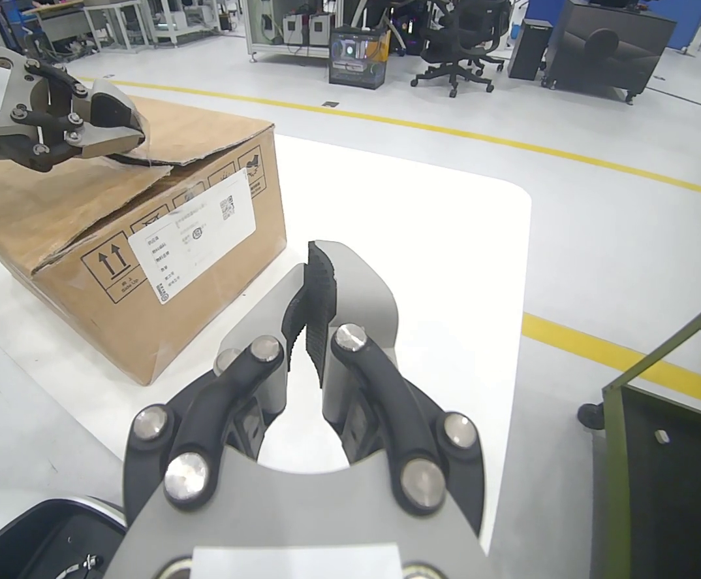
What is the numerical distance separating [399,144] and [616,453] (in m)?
1.84

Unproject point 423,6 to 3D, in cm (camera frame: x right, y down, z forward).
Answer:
(82.3, -310.8, 325.4)

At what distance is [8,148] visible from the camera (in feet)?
0.53

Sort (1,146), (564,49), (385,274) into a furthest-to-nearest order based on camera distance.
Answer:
1. (564,49)
2. (385,274)
3. (1,146)

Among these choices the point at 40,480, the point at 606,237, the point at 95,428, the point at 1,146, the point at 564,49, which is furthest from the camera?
the point at 564,49

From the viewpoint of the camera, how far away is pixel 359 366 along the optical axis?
0.08m

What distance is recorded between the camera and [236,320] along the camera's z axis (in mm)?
334

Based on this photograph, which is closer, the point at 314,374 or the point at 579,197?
the point at 314,374

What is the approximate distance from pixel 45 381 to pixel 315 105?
264.7cm

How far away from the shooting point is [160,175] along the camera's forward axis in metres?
0.22

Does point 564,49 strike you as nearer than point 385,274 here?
No

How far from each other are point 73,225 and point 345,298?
203mm

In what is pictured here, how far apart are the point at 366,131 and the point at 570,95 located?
86.54 inches

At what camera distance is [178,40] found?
12.841ft

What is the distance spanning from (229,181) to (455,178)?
1.369 ft

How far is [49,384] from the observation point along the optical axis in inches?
10.73

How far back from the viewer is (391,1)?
2.66 metres

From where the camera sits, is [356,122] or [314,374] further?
[356,122]

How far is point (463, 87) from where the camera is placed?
9.289 feet

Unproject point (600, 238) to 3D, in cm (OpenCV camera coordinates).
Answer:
(114.8, -22.8, 151.8)

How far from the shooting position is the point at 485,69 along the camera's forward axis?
3283 mm

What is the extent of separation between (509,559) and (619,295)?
1.06m

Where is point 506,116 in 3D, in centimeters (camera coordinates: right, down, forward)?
(119.0, -131.6, 242.4)
